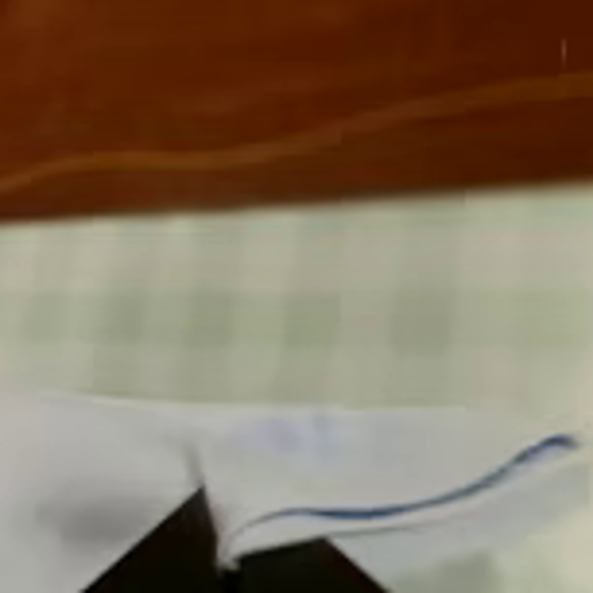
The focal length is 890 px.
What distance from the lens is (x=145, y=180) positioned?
0.700m

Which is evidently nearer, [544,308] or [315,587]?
[315,587]

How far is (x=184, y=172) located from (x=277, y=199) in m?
0.087

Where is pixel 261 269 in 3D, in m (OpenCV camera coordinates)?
(-0.025, -0.019, 0.635)

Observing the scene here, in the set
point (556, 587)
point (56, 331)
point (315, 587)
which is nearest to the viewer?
point (315, 587)

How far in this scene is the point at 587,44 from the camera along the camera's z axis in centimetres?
60.0

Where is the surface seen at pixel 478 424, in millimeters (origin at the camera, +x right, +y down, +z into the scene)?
(108, 77, 538)

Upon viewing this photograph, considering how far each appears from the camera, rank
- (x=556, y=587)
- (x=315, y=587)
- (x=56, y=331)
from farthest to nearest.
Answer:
(x=56, y=331), (x=556, y=587), (x=315, y=587)

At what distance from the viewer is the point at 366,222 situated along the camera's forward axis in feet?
2.029

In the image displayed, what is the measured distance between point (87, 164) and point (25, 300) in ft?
0.407

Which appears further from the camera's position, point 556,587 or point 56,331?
point 56,331

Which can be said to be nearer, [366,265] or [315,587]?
[315,587]

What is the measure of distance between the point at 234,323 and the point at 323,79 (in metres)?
0.194

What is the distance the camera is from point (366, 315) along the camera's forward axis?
590 millimetres

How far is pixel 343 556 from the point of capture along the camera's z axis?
153 millimetres

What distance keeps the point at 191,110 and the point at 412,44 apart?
0.576 feet

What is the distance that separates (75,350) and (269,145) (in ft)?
0.706

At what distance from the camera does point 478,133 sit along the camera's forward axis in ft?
1.996

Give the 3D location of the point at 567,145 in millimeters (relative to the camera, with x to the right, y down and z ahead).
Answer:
(170, -95, 583)

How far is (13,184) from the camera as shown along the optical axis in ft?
2.460

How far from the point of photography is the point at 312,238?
2.070 feet

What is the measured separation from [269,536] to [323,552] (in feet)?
0.039

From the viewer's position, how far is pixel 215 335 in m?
0.630
